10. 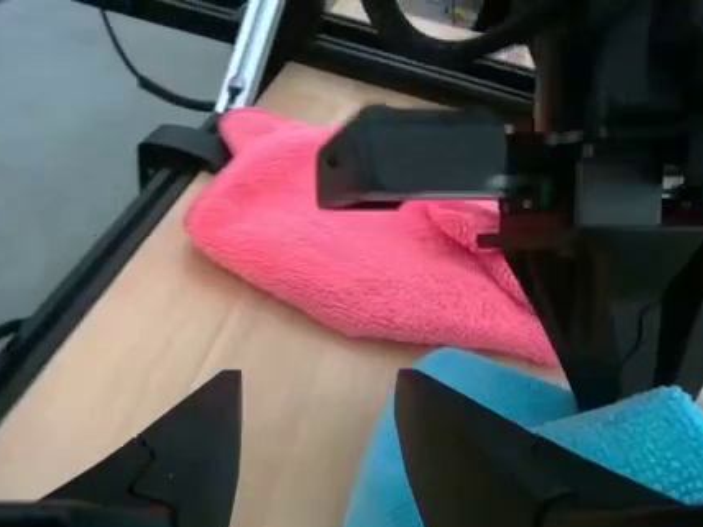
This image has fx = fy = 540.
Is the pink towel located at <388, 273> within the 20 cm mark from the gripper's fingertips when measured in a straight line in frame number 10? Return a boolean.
True

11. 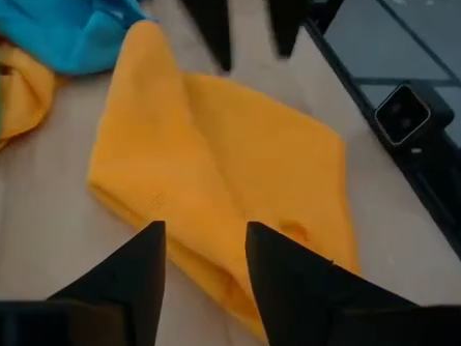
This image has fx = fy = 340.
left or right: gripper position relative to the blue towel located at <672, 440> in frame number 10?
Left.

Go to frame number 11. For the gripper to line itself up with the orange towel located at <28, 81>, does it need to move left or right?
Left.

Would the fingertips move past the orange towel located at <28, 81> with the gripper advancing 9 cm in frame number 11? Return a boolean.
False

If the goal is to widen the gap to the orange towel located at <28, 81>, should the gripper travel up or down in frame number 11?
Down.

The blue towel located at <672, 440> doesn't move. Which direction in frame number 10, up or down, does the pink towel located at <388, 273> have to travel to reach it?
Down.

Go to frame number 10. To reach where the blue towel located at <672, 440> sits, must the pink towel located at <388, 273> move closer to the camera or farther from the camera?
Closer.

